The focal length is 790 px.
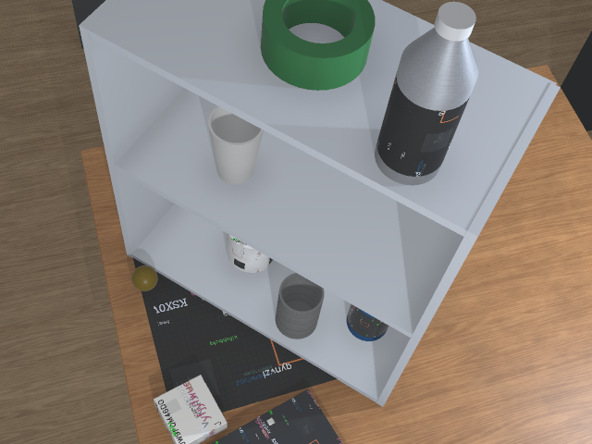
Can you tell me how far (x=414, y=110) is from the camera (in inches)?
26.50

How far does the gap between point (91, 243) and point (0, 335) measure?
35.7cm

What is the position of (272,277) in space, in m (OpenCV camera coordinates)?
(-0.037, 0.088, 1.249)

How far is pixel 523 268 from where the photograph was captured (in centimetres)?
130.9

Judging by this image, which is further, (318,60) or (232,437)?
(232,437)

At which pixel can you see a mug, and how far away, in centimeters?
(298, 300), 122.5 centimeters

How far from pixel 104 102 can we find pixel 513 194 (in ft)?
2.50

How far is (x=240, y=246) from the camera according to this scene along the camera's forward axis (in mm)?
1182

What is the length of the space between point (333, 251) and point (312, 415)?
0.28 metres

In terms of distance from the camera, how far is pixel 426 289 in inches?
38.69

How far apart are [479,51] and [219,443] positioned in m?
0.63

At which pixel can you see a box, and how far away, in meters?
(191, 413), 1.108 meters

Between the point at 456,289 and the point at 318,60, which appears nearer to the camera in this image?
the point at 318,60

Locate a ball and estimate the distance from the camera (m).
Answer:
(144, 277), 1.199 m

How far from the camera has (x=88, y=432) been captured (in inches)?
79.59

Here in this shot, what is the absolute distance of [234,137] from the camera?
1032mm

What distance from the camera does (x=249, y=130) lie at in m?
1.01

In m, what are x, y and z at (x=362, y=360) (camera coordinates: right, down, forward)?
(0.100, 0.208, 1.190)

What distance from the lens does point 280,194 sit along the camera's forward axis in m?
1.04

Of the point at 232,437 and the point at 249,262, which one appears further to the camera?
the point at 249,262
